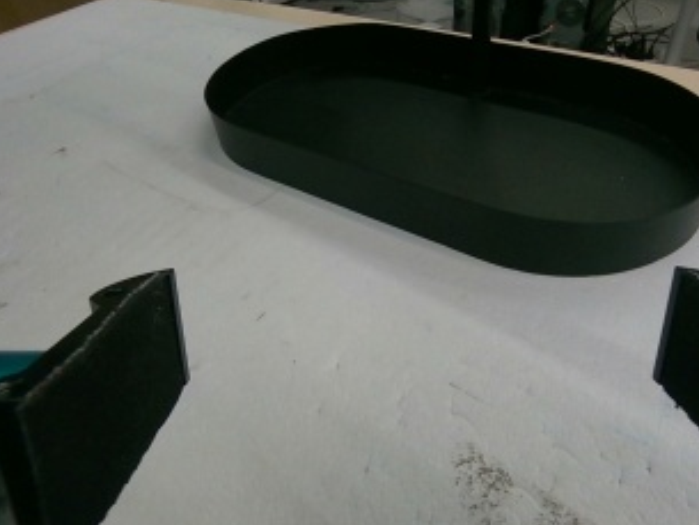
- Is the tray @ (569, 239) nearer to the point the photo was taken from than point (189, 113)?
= Yes
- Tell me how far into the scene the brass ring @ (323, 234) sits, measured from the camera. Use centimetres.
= Not in frame
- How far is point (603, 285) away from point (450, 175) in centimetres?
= 9.9
